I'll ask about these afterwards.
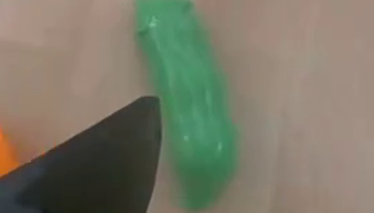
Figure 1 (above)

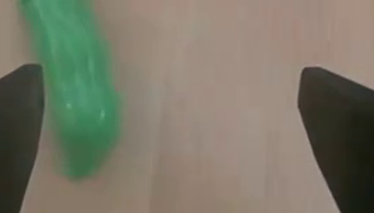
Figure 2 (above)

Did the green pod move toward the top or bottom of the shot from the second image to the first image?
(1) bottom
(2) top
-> 1
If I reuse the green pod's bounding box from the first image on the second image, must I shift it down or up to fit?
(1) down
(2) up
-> 2
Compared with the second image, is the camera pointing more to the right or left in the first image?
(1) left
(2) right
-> 1
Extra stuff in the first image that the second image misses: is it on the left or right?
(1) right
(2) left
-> 2
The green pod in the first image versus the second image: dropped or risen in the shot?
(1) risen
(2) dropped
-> 2
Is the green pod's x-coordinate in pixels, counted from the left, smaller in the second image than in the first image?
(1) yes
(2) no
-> 1
